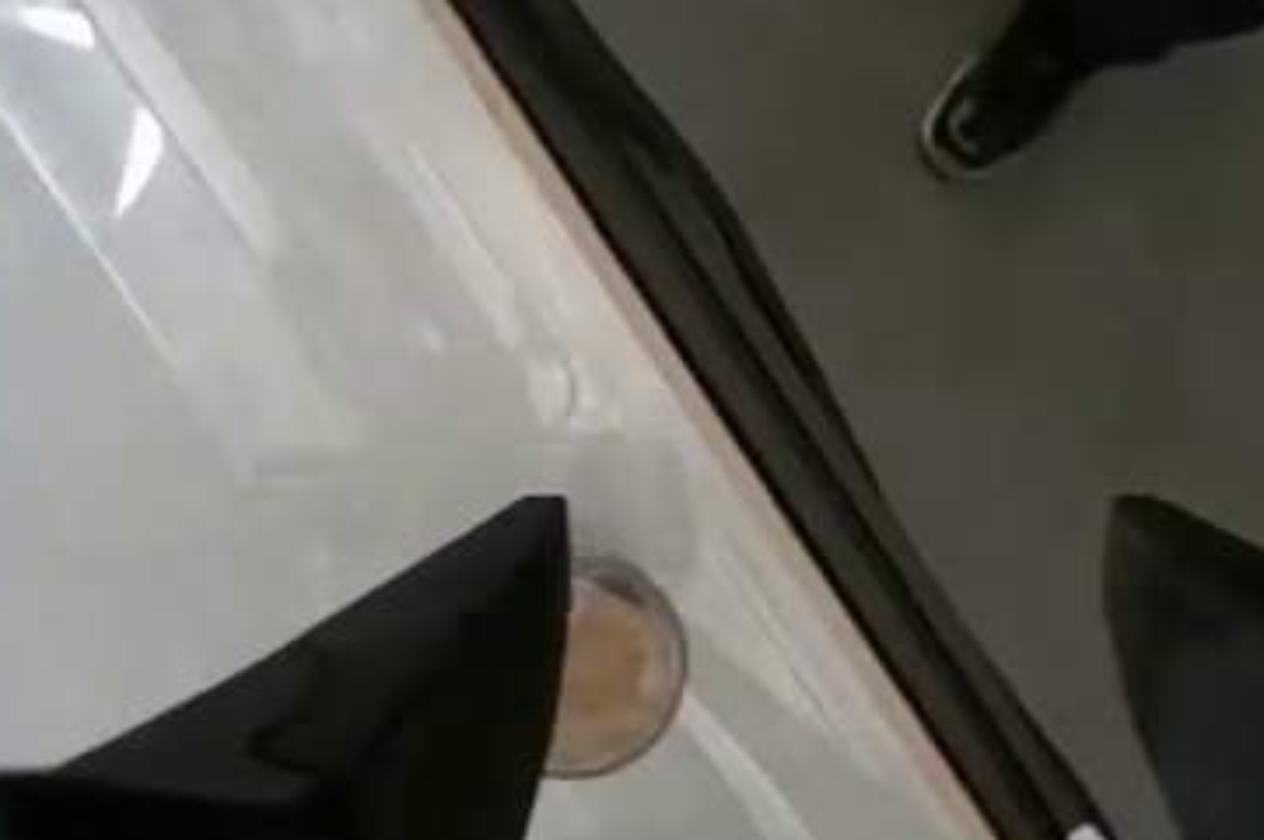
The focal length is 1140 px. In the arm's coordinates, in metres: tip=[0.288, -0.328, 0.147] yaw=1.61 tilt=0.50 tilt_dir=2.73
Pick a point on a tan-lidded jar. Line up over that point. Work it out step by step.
Tan-lidded jar: pixel (610, 666)
Going straight down, the gripper lands at: (633, 504)
Error right in the picture ≈ -0.011 m
Error up in the picture ≈ -0.028 m
Picture right, in the arm's axes = (cos(yaw), sin(yaw)) = (cos(1.61), sin(1.61)) = (-0.039, 0.999)
Picture up, in the arm's axes = (-sin(yaw), cos(yaw)) = (-0.999, -0.039)
Move = error right × picture right + error up × picture up = -0.011 × (-0.039, 0.999) + (-0.028) × (-0.999, -0.039) = (0.028, -0.010) m
New position = tip + move = (0.288, -0.328) + (0.028, -0.010) = (0.316, -0.338) m
Distance to move = √(0.028² + (-0.010)²) = 0.030 m
Lined up to begin with (within 0.02 m)? 0.030 ≥ 0.02, so no
